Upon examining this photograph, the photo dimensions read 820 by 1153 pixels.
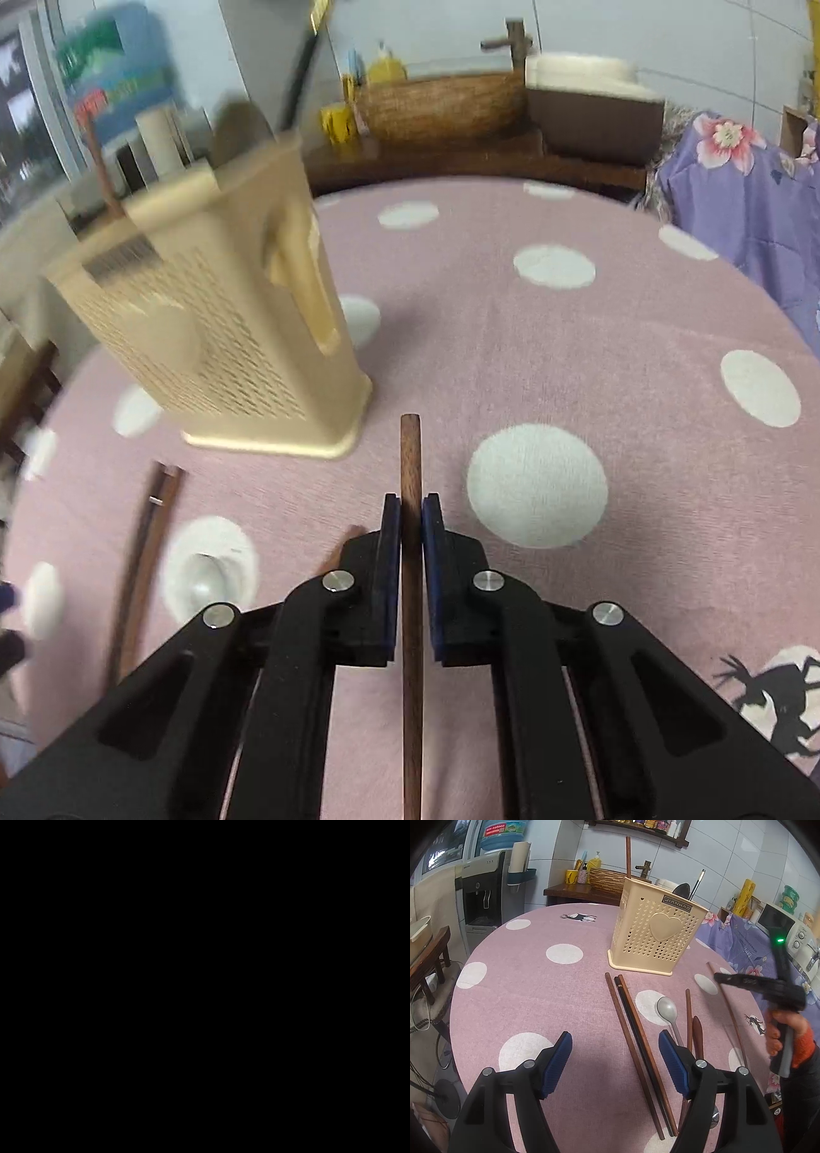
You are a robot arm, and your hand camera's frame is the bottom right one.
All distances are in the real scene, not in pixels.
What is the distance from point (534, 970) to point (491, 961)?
0.10 m

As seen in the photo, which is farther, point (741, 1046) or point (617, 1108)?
point (741, 1046)

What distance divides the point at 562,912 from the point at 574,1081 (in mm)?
465

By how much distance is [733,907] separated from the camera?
0.89m

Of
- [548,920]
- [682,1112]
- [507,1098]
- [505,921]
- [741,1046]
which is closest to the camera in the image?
[507,1098]

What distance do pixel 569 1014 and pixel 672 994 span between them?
7.18 inches

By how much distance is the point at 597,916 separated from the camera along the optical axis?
0.46 m

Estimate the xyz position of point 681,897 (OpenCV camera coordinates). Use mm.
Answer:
(97, -139, 187)

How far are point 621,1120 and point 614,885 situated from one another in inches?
35.59

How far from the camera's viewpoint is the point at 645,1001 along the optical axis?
0.24 m

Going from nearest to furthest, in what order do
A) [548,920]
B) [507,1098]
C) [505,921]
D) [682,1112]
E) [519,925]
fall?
[507,1098] < [682,1112] < [519,925] < [548,920] < [505,921]

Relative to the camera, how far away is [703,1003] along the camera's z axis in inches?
10.96

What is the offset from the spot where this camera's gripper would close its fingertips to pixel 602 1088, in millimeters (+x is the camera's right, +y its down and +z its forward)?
(-14, 64, 9)

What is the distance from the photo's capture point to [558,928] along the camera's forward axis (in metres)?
0.35

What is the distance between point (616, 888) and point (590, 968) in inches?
26.88

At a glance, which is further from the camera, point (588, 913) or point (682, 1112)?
point (588, 913)

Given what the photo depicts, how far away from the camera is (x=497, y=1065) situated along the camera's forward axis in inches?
4.73

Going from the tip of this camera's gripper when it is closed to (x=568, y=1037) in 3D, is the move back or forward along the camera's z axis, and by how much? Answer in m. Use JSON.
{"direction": "back", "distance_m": 0.025}

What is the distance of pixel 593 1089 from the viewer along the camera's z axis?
13.6 centimetres

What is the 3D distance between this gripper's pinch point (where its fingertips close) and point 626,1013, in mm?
86

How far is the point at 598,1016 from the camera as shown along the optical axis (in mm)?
203

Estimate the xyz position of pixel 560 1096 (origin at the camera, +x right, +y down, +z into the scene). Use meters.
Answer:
(-0.054, 0.102, 0.122)

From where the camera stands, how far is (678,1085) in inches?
2.75

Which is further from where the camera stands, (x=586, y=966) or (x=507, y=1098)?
(x=586, y=966)

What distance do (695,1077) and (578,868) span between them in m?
1.30

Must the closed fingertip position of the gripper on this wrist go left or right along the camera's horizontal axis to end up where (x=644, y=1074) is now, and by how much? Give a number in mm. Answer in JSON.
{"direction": "right", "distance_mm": 34}

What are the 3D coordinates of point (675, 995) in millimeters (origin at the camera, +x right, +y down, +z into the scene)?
(109, 7, 272)
